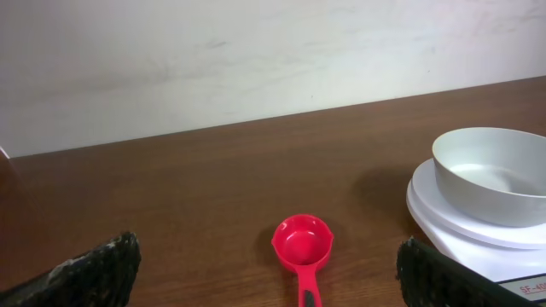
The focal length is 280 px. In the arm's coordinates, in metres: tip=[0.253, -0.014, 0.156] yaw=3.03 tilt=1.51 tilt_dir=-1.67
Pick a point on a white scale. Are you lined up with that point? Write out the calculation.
White scale: at (499, 251)
Spot straight below the gripper: below the picture
Gap right in the picture: about 0.182 m
Gap up in the picture: about 0.103 m
Picture right, in the arm's axes = (cos(yaw), sin(yaw)) = (cos(3.03), sin(3.03)) = (-0.994, 0.111)
Picture up, in the arm's axes = (-sin(yaw), cos(yaw)) = (-0.111, -0.994)
Move = gap right * picture right + gap up * picture up = 0.182 * (-0.994, 0.111) + 0.103 * (-0.111, -0.994) = (-0.192, -0.082) m
New position = tip + move = (0.253, -0.014) + (-0.192, -0.082) = (0.061, -0.096) m
Distance to move = sqrt((-0.192)^2 + (-0.082)^2) = 0.209 m
Lined up (within 0.02 m)? 0.209 >= 0.02, so no
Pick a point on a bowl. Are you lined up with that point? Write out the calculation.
Bowl: at (490, 159)
Spot straight below the gripper: below the picture
Gap right in the picture: about 0.232 m
Gap up in the picture: about 0.203 m
Picture right, in the arm's axes = (cos(yaw), sin(yaw)) = (cos(3.03), sin(3.03)) = (-0.994, 0.111)
Picture up, in the arm's axes = (-sin(yaw), cos(yaw)) = (-0.111, -0.994)
Move = gap right * picture right + gap up * picture up = 0.232 * (-0.994, 0.111) + 0.203 * (-0.111, -0.994) = (-0.253, -0.176) m
New position = tip + move = (0.253, -0.014) + (-0.253, -0.176) = (0.000, -0.190) m
Distance to move = sqrt((-0.253)^2 + (-0.176)^2) = 0.308 m
Lined up (within 0.02 m)? 0.308 >= 0.02, so no
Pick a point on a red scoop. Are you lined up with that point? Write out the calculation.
Red scoop: at (302, 241)
Spot straight below the gripper: below the picture
Gap right in the picture: about 0.008 m
Gap up in the picture: about 0.149 m
Picture right, in the arm's axes = (cos(yaw), sin(yaw)) = (cos(3.03), sin(3.03)) = (-0.994, 0.111)
Picture up, in the arm's axes = (-sin(yaw), cos(yaw)) = (-0.111, -0.994)
Move = gap right * picture right + gap up * picture up = 0.008 * (-0.994, 0.111) + 0.149 * (-0.111, -0.994) = (-0.024, -0.147) m
New position = tip + move = (0.253, -0.014) + (-0.024, -0.147) = (0.229, -0.161) m
Distance to move = sqrt((-0.024)^2 + (-0.147)^2) = 0.149 m
Lined up (within 0.02 m)? 0.149 >= 0.02, so no
